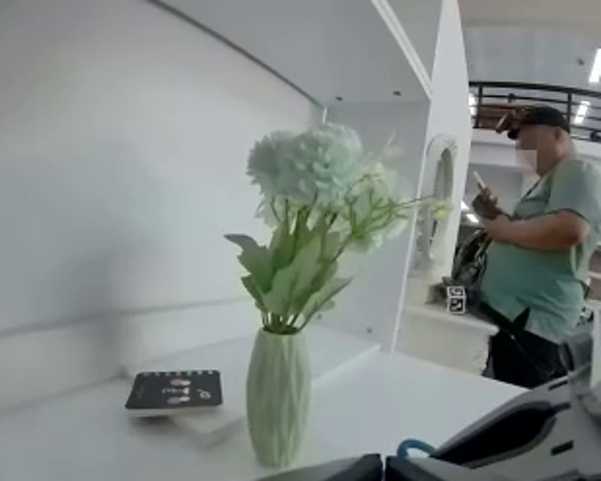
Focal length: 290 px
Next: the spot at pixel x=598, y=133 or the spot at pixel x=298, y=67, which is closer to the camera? the spot at pixel x=298, y=67
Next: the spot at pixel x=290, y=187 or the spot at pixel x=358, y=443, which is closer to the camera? the spot at pixel x=290, y=187
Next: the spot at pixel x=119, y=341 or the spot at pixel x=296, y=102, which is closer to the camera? the spot at pixel x=119, y=341
